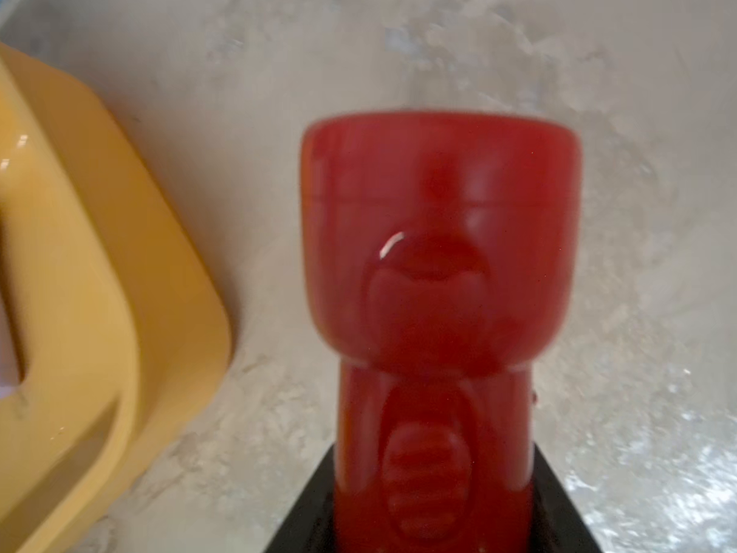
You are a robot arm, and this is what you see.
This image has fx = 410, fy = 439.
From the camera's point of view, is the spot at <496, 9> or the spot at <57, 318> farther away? The spot at <57, 318>
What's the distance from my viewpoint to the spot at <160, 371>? Roughly 18.8cm
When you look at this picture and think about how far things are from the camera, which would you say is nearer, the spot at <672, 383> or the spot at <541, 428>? The spot at <672, 383>
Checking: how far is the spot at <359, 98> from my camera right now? Roughly 21.2cm
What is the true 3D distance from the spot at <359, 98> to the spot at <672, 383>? Roughly 19.1cm
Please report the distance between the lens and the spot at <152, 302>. Roughly 19.4cm
